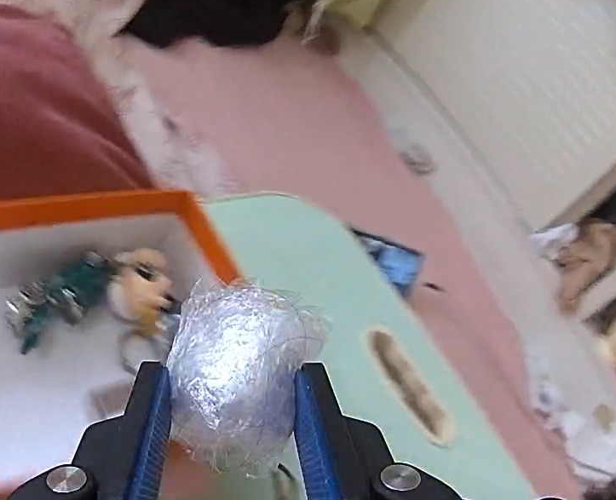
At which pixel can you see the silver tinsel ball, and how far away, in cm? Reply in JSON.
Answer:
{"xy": [241, 379], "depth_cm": 11.6}

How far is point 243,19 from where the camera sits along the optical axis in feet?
2.990

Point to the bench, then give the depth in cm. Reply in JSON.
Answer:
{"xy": [299, 238], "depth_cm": 42.2}

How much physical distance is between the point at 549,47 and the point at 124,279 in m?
0.817

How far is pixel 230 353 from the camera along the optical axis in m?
0.119

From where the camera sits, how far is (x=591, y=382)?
29.80 inches

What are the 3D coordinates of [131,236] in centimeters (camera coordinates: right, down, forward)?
(-9.7, -0.8, 27.5)

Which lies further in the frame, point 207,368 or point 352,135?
point 352,135

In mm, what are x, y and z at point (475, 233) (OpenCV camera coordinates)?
(305, -30, 906)

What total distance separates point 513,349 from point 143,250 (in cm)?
69.9

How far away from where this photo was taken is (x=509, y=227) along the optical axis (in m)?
0.861

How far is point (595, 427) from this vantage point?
74.0 cm

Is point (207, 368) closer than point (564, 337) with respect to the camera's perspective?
Yes

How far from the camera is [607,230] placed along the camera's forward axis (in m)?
0.765

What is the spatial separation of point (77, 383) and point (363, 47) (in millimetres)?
986

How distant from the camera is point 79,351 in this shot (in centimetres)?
24.7

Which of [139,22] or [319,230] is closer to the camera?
[319,230]

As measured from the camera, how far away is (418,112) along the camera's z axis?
3.233 ft

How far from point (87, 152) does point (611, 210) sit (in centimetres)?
82.2
